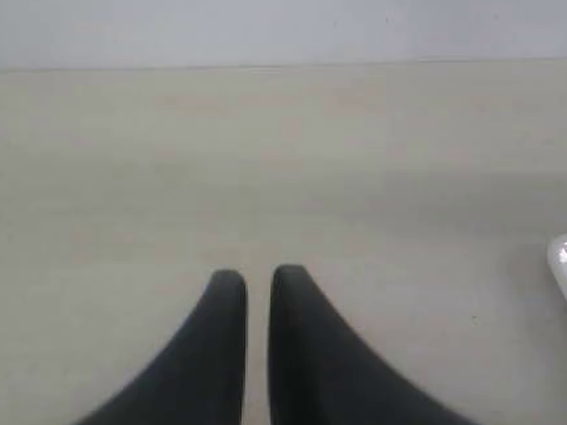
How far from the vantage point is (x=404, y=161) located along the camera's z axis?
51.6 centimetres

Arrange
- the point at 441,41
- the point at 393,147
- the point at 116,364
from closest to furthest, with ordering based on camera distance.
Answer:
the point at 116,364
the point at 393,147
the point at 441,41

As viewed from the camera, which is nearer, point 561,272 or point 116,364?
point 116,364

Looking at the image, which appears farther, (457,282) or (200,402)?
(457,282)

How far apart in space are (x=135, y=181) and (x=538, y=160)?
315mm

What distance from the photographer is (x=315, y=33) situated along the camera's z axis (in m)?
0.651

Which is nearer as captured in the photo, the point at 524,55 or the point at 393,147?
the point at 393,147

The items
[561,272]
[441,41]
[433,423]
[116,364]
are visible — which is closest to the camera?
[433,423]

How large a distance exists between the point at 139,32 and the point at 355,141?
0.259 meters

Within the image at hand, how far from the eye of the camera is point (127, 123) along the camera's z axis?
0.570 metres

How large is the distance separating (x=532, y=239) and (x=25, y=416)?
32.2cm

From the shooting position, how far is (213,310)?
98mm

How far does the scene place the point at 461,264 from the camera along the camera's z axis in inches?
16.35

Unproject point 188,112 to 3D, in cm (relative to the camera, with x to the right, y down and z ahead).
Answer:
(-8.8, -9.3, 58.9)

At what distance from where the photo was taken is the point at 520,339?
0.366m

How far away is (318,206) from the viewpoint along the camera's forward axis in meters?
0.466

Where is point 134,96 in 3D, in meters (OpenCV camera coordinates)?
(-0.144, -0.112, 0.615)

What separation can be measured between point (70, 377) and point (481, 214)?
288 millimetres

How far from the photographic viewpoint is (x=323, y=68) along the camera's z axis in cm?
66.9

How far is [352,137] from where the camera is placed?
1.803 ft

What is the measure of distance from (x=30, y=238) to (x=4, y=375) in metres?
0.118

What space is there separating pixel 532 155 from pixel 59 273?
368mm

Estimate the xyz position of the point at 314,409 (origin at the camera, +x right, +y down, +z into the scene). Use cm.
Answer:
(0.3, 2.1, 7.2)
